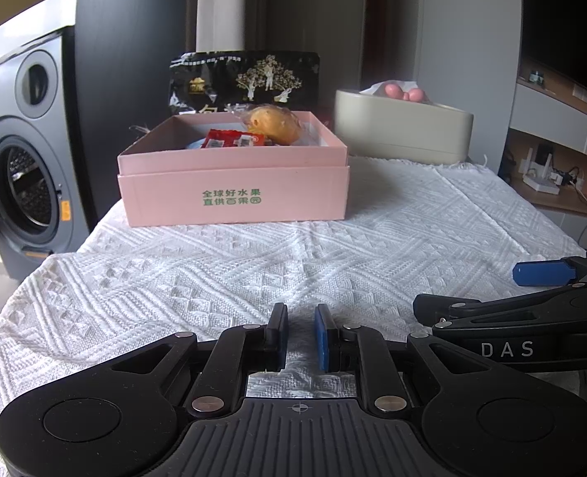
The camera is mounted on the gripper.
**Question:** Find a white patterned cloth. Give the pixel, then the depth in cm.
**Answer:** (x=298, y=256), 23.0 cm

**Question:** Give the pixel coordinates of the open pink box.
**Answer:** (x=232, y=198)

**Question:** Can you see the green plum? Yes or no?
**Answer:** No

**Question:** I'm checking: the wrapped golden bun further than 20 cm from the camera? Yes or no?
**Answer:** Yes

